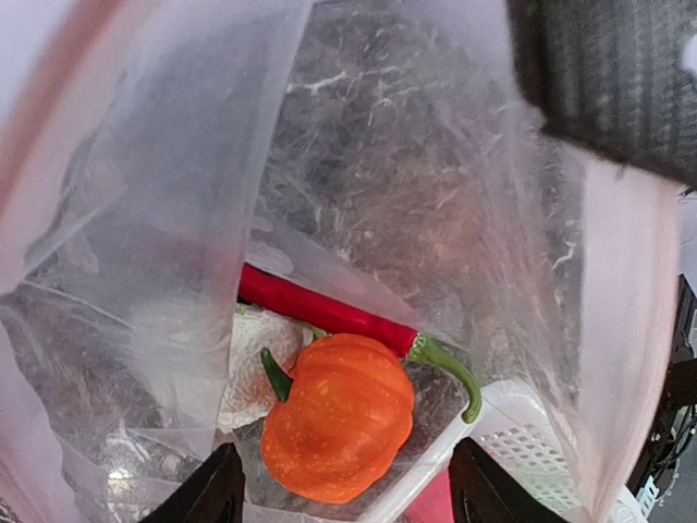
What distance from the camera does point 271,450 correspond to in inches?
5.49

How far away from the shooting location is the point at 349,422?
130 mm

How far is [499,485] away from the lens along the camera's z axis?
6.5 centimetres

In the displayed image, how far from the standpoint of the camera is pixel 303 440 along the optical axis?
0.437 feet

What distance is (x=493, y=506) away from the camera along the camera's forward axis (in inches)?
2.49

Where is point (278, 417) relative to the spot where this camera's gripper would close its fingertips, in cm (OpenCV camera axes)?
(-2.8, 1.0, 5.1)

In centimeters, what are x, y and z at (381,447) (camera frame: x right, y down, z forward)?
(1.6, 7.1, 13.1)

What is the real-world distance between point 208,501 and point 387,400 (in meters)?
0.09

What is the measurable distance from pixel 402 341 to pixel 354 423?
61 mm

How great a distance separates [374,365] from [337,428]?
0.03m

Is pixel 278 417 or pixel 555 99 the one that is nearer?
pixel 555 99

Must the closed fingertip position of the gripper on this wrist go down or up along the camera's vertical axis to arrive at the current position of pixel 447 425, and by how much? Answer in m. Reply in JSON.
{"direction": "down", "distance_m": 0.035}

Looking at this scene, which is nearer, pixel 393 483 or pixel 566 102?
pixel 566 102

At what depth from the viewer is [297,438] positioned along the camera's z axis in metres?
0.14

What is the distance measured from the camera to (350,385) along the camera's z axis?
13.8cm

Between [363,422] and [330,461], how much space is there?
0.02 metres

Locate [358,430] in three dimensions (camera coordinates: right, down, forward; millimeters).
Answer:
(7, 62, 129)

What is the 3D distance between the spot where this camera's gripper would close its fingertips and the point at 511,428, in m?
0.18

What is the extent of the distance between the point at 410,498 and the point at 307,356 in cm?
9.9

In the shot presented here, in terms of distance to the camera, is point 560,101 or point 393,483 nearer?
point 560,101

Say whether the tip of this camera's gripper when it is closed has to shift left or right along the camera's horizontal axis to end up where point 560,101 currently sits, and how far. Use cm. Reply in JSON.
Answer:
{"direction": "right", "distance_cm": 1.7}

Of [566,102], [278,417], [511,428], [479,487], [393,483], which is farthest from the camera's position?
[511,428]

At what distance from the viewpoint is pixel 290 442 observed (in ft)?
0.45

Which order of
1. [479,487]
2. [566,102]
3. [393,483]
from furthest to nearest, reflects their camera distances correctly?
[393,483], [479,487], [566,102]

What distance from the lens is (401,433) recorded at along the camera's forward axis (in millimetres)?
139

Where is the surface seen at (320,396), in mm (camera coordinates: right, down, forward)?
(-7, 50, 135)
